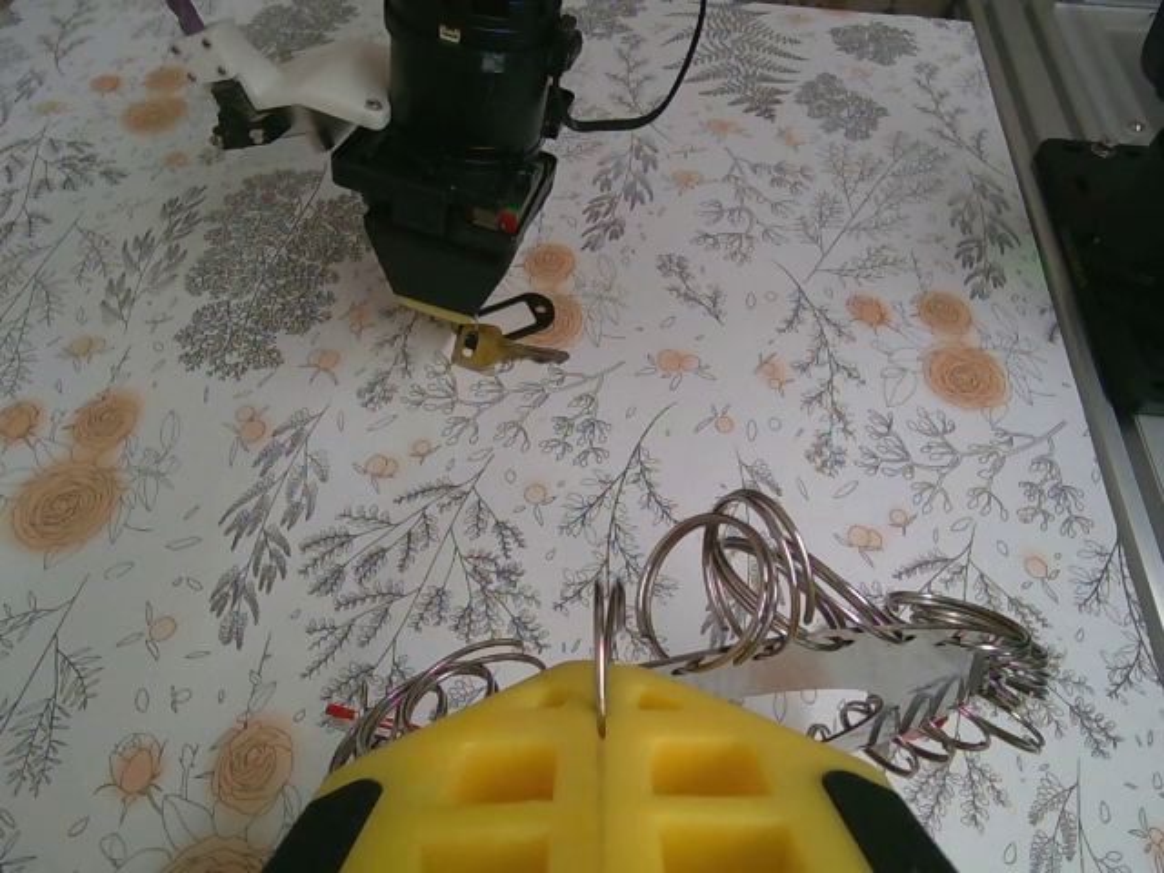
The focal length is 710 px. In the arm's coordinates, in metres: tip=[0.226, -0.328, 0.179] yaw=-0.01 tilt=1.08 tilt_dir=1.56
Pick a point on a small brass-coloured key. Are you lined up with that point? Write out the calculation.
Small brass-coloured key: at (482, 346)
Where the gripper would land if lowered straight down: (604, 842)
Gap right in the picture ~ -0.053 m
Gap up in the picture ~ 0.207 m
Picture right, in the arm's axes = (cos(yaw), sin(yaw)) = (cos(-0.01), sin(-0.01)) = (1.000, -0.010)
Picture up, in the arm's axes = (-sin(yaw), cos(yaw)) = (0.010, 1.000)
Move = gap right * picture right + gap up * picture up = -0.053 * (1.000, -0.010) + 0.207 * (0.010, 1.000) = (-0.051, 0.208) m
Target = tip + move = (0.226, -0.328) + (-0.051, 0.208) = (0.175, -0.120) m
Distance to move = sqrt((-0.051)**2 + 0.208**2) = 0.214 m
Lined up (within 0.02 m)? 0.214 >= 0.02, so no
